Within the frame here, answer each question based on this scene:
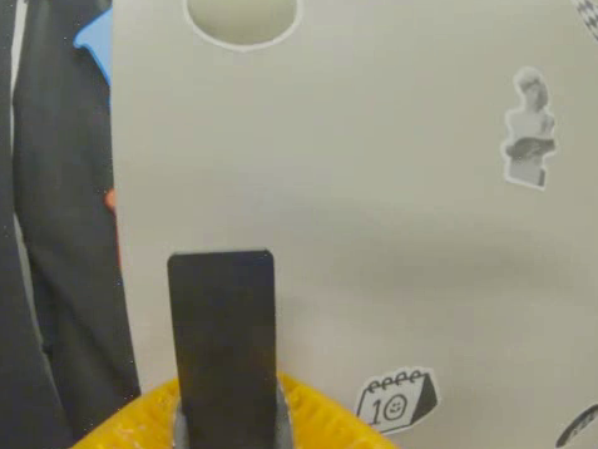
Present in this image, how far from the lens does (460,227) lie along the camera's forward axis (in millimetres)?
166

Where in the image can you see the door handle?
(222,355)

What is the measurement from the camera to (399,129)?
15.9 cm

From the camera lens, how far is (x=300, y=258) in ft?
0.508

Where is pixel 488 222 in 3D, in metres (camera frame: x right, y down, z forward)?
(0.084, -0.001, 0.168)

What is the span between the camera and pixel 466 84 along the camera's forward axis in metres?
0.163

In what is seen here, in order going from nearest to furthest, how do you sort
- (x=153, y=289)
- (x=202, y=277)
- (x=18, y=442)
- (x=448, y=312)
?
1. (x=202, y=277)
2. (x=153, y=289)
3. (x=448, y=312)
4. (x=18, y=442)

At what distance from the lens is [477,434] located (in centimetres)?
17.7

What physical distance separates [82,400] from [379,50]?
3.665ft

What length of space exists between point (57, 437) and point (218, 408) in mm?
1121

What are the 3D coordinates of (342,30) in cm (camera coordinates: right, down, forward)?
(2.1, -9.2, 15.3)

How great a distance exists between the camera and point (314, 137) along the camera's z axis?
154mm

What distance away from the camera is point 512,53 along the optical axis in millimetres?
165

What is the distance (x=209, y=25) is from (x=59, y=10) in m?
1.106

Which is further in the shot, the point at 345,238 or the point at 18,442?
the point at 18,442

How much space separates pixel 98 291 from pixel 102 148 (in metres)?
0.377

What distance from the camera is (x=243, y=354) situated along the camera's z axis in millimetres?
122

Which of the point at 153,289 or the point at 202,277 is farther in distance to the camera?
the point at 153,289

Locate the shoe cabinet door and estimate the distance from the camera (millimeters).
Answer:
(414,177), 162 millimeters
